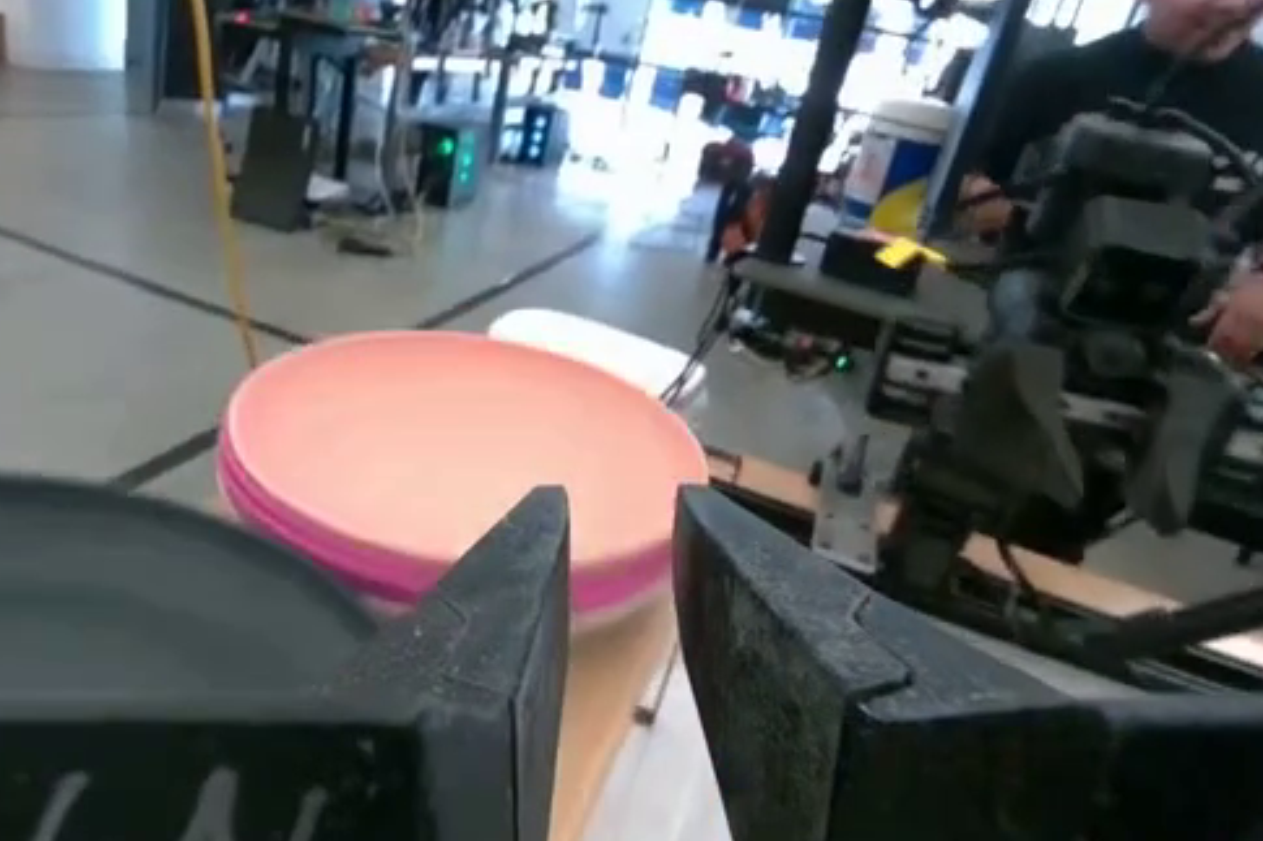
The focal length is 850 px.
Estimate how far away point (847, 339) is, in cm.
95.2
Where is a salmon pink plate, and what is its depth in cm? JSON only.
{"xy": [399, 430], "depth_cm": 37.3}
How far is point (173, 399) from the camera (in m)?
2.179
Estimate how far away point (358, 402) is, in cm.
37.3
